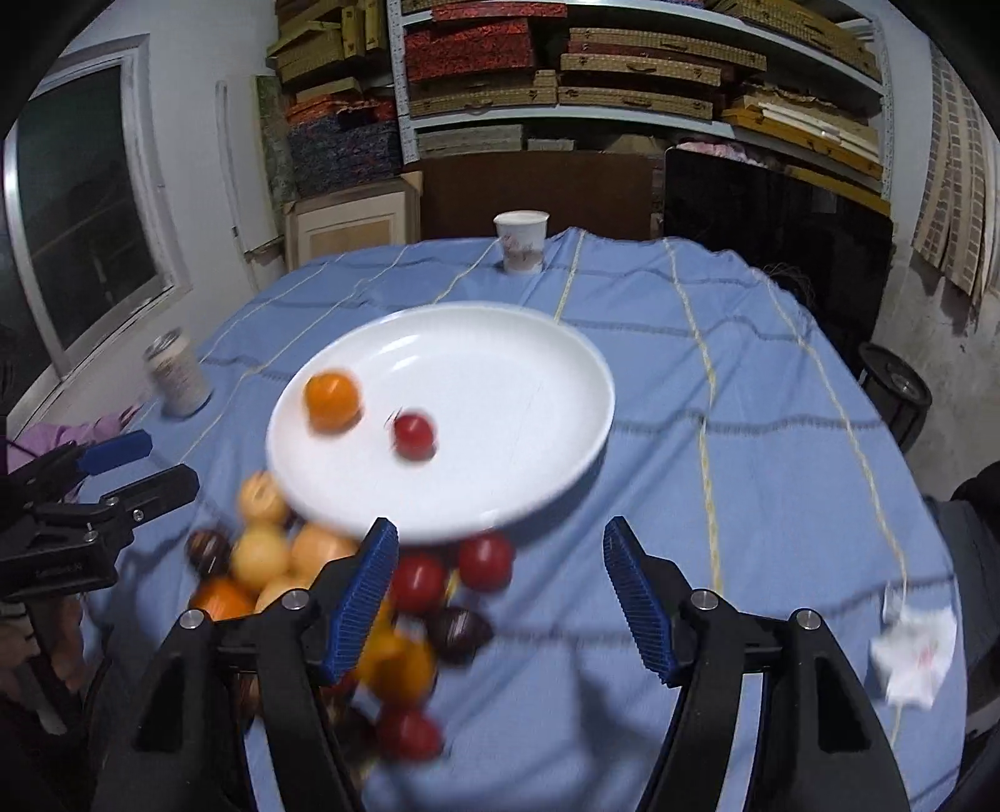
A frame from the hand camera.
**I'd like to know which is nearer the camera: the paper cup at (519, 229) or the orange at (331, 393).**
It's the orange.

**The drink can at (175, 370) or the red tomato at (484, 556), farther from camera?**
The drink can, by depth.

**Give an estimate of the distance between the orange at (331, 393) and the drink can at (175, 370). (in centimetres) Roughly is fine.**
Estimated: 23cm.

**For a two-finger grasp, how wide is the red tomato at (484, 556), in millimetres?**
27mm, roughly.

